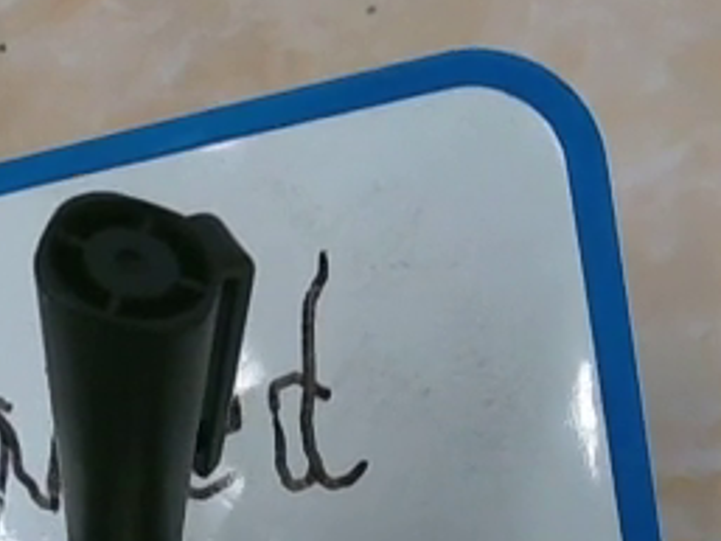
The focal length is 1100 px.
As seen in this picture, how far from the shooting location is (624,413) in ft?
0.60

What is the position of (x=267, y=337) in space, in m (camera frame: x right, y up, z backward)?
(-0.016, -0.011, -0.187)

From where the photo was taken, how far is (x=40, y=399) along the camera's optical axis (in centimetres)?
19.3

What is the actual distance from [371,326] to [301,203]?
0.076ft

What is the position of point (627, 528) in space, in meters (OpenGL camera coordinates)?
(0.043, -0.042, -0.183)

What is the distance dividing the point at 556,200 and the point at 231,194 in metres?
0.05

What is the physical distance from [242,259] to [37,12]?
0.38m

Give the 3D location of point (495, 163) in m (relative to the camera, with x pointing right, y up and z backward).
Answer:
(0.020, 0.016, -0.181)

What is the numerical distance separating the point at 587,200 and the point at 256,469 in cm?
6.9

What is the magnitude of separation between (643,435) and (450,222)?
4.6cm

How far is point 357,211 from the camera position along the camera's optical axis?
184 mm

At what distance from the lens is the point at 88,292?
0.225 feet

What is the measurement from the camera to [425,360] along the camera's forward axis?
0.18 m

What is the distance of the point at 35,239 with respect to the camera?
7.51 inches

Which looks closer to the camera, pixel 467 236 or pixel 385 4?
pixel 467 236

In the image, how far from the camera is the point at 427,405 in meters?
0.18

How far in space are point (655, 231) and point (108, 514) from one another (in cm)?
26.5

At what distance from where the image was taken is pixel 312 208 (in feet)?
0.60

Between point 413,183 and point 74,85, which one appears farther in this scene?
point 74,85

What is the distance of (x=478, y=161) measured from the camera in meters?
0.18
